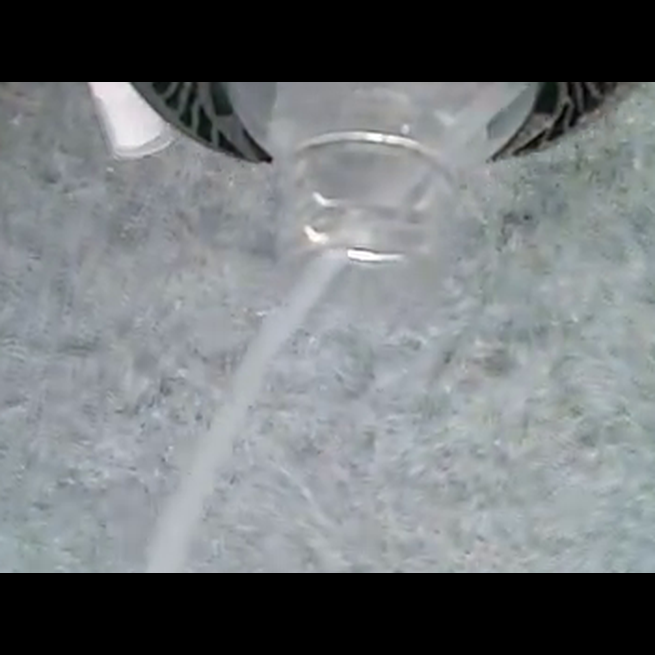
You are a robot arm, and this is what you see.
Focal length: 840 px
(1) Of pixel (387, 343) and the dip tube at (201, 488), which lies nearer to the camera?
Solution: Pixel (387, 343).
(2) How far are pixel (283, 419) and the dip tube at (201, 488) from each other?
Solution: 45 millimeters.
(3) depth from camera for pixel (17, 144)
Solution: 237 millimeters.
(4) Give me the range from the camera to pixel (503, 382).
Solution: 249 millimeters.
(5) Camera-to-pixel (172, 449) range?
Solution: 287 millimeters.
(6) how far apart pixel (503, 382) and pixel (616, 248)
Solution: 53 millimeters.
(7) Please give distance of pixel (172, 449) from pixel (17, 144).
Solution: 111 millimeters.
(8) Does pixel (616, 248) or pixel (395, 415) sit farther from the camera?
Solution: Pixel (395, 415).
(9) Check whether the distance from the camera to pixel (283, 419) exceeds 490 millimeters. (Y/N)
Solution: N.
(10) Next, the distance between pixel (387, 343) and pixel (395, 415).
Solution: 27 millimeters.
